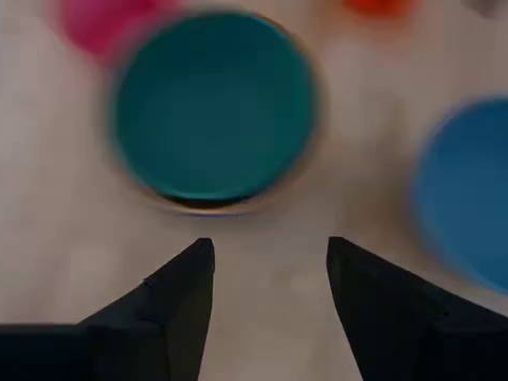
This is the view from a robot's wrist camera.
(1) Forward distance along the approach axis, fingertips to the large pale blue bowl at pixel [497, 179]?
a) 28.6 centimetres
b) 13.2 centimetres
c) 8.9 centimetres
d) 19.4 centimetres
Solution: d
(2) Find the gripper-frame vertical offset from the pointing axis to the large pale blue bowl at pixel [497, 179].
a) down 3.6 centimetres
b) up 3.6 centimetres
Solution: a
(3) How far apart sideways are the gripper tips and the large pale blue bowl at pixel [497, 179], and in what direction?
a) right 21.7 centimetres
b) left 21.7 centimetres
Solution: a
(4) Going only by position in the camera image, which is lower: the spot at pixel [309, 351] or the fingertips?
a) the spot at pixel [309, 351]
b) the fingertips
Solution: a
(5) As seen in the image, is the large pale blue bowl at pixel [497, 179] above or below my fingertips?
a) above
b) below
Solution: a
